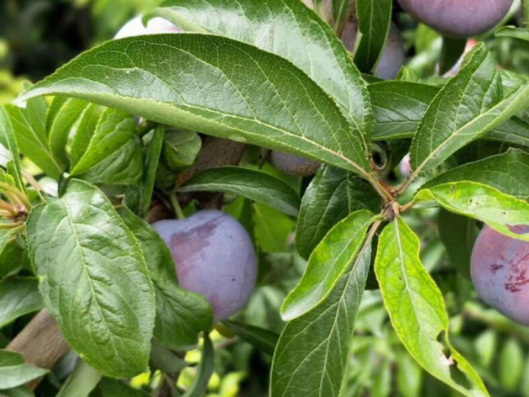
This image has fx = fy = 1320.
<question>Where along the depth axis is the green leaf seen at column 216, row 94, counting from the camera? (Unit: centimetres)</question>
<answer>roughly 39 cm</answer>
